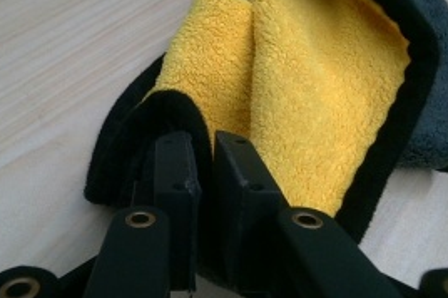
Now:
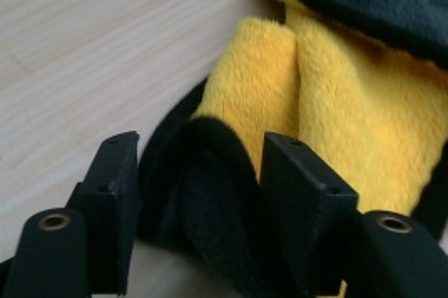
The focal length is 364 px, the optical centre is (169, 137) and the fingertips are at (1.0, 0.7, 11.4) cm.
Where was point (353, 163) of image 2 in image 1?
[299, 128]
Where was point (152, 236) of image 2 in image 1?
[112, 201]
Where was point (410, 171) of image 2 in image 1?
[357, 133]
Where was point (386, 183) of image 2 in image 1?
[334, 145]
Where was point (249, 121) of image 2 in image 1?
[206, 90]
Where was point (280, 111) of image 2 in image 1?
[235, 79]
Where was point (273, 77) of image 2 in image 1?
[228, 47]
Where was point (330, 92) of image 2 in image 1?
[280, 61]
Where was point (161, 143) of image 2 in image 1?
[122, 115]
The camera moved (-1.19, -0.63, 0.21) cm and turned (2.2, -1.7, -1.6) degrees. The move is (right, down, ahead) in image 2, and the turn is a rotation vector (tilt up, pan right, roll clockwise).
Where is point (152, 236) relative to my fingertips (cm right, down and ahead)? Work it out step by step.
Same point in image 1: (112, 201)
Lens distortion: small
Without the rotation = (112, 201) rotated by (-2.2, 1.7, 1.6) degrees = (121, 214)
Shift in x = 121 − 152 = -31 px
Pixels from centre = 121 − 169 = -48 px
Depth = (focal length × move right − pixels from centre × move ahead) / shift = (364 × (-1.19) − (-48) × 0.21) / (-31) = (-433.16 − (-10.08)) / (-31) = -423.08 / (-31) = 13.6 cm
Right of the camera = (x − centre x) × depth / focal length = (152 − 169) × 13.6 / 364 = -0.6 cm
Down from the camera = (y − centre y) × depth / focal length = (236 − 137) × 13.6 / 364 = 3.7 cm
From the fingertips = (right, down, depth) − fingertips = (-0.6, 3.7, 13.6) − (1.0, 0.7, 11.4) = (-1.6, 3.0, 2.2) cm
Between the fingers? no
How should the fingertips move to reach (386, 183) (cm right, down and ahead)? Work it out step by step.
Same point in image 1: (334, 145)
Lens distortion: small
Without the rotation = (334, 145) rotated by (-2.2, 1.7, 1.6) degrees = (347, 164)
Shift in x = 347 − 386 = -39 px
Pixels from centre = 347 − 169 = 178 px
Depth = (focal length × move right − pixels from centre × move ahead) / shift = (364 × (-1.19) − 178 × 0.21) / (-39) = (-433.16 − 37.38) / (-39) = -470.54 / (-39) = 12.1 cm
Right of the camera = (x − centre x) × depth / focal length = (386 − 169) × 12.1 / 364 = 7.2 cm
Down from the camera = (y − centre y) × depth / focal length = (183 − 137) × 12.1 / 364 = 1.5 cm
From the fingertips = (right, down, depth) − fingertips = (7.2, 1.5, 12.1) − (1.0, 0.7, 11.4) = (6.2, 0.8, 0.7) cm
Between the fingers? no
